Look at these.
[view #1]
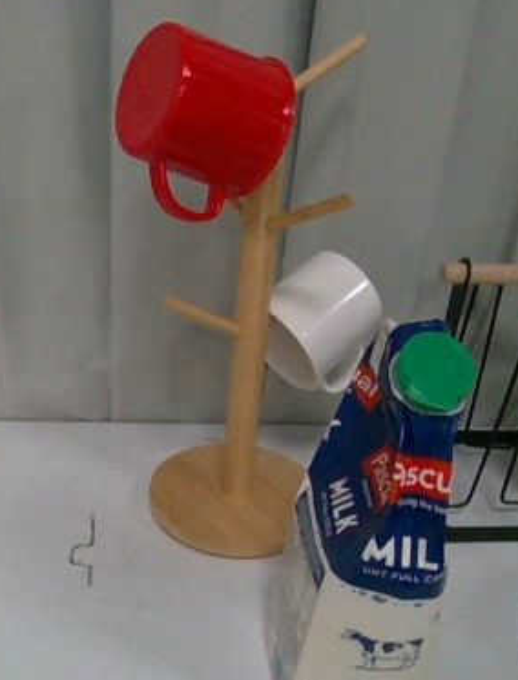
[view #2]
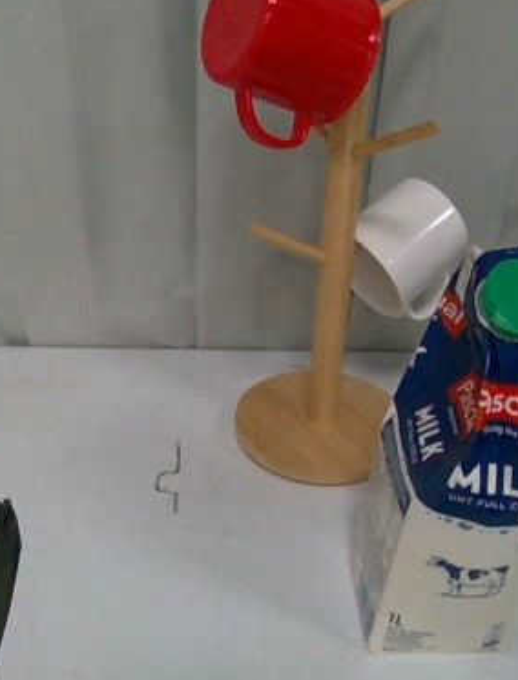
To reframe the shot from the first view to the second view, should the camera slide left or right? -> left
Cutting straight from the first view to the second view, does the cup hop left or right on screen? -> right
